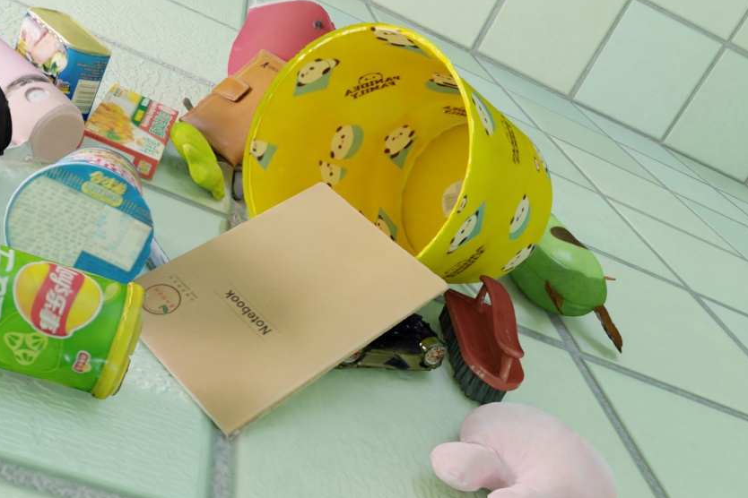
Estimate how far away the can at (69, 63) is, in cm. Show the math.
Opposite edges: (26, 13), (99, 85)
True span across the view ~ 10.3 cm
Span in pixels = sqrt((99 - 26)**2 + (85 - 13)**2) = 103 px
Focal length ~ 820 px
Distance = focal length * true span / span in pixels = 820 * 10.3 / 103 = 82.0 cm
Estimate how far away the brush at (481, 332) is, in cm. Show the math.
Opposite edges: (481, 276), (506, 392)
True span across the view ~ 10.7 cm
Span in pixels = sqrt((506 - 481)**2 + (392 - 276)**2) = 119 px
Distance = focal length * true span / span in pixels = 820 * 10.7 / 119 = 73.7 cm
